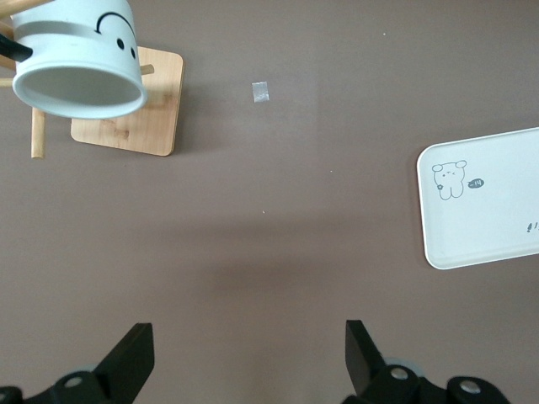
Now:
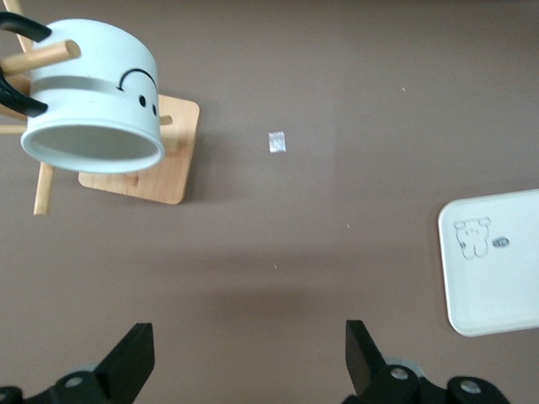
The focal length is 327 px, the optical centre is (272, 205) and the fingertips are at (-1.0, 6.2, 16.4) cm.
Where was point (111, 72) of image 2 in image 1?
[88, 16]
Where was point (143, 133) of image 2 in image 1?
[123, 74]
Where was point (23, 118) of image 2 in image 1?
[11, 63]
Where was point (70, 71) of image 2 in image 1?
[49, 15]
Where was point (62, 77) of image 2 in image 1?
[43, 22]
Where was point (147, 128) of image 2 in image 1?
[127, 69]
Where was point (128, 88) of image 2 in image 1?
[105, 31]
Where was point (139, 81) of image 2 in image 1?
[115, 24]
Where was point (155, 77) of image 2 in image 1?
[131, 21]
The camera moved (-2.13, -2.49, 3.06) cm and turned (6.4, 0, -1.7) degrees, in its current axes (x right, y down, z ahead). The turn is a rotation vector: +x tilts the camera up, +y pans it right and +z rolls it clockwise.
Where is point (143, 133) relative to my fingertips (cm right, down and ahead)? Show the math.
Match in image 1: (123, 74)
Lens distortion: small
With the camera's turn undone = (123, 74) rotated by (-6.4, 0, 1.7) degrees = (132, 111)
Parallax in y = 111 − 133 = -22 px
Pixels from centre = 111 − 205 = -94 px
Depth = (focal length × move down − pixels from centre × move ahead) ÷ parallax = (327 × (-2.49) − (-94) × 3.06) ÷ (-22) = (-814.23 − (-287.64)) ÷ (-22) = -526.59 ÷ (-22) = 23.9 cm
Right of the camera = (x − centre x) × depth ÷ focal length = (143 − 272) × 23.9 ÷ 327 = -9.4 cm
Down from the camera = (y − centre y) × depth ÷ focal length = (133 − 205) × 23.9 ÷ 327 = -5.3 cm
Offset = (right, down, depth) − fingertips = (-9.4, -5.3, 23.9) − (-1.0, 6.2, 16.4) = (-8.4, -11.5, 7.5) cm
Between the fingers? no
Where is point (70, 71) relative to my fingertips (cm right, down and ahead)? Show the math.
Match in image 1: (49, 15)
Lens distortion: small
With the camera's turn undone = (49, 15) rotated by (-6.4, 0, 1.7) degrees = (66, 55)
Parallax in y = 55 − 71 = -16 px
Pixels from centre = 55 − 205 = -150 px
Depth = (focal length × move down − pixels from centre × move ahead) ÷ parallax = (327 × (-2.49) − (-150) × 3.06) ÷ (-16) = (-814.23 − (-459)) ÷ (-16) = -355.23 ÷ (-16) = 22.2 cm
Right of the camera ≈ -13.9 cm
Down from the camera ≈ -9.2 cm
Offset = (right, down, depth) − fingertips = (-13.9, -9.2, 22.2) − (-1.0, 6.2, 16.4) = (-12.9, -15.4, 5.8) cm
Between the fingers? no
